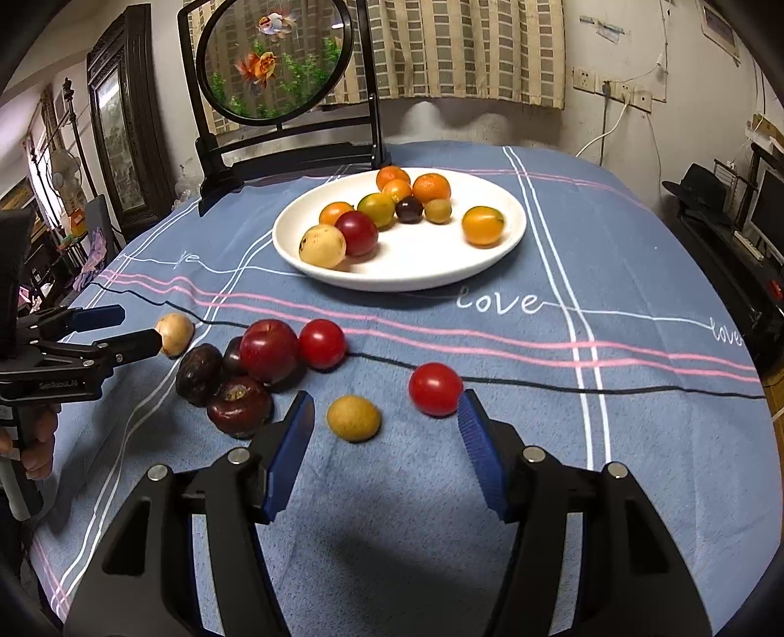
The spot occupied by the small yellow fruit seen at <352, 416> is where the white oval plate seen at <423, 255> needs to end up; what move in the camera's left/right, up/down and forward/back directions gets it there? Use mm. left: 50 / down: 107 / back: 121
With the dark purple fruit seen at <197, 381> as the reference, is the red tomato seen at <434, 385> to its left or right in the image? right
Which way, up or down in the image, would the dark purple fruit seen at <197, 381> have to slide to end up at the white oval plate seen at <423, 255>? up
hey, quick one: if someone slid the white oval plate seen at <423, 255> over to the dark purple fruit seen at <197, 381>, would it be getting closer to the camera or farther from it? closer
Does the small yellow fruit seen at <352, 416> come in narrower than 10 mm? No.
